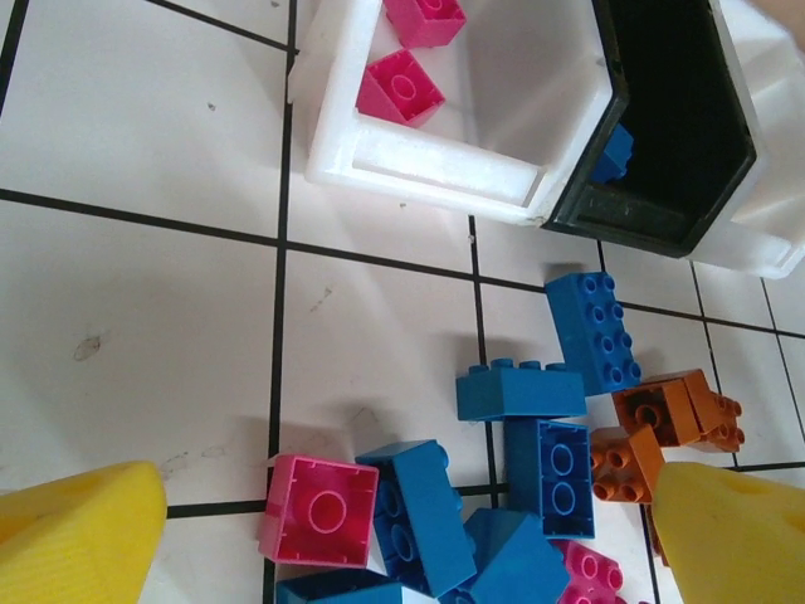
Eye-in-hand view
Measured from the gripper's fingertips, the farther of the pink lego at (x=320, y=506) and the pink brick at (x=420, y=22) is the pink brick.
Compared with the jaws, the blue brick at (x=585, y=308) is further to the right in the image.
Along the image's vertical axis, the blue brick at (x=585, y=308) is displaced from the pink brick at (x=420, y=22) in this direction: down.
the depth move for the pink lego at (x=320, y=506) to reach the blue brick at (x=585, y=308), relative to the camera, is farther
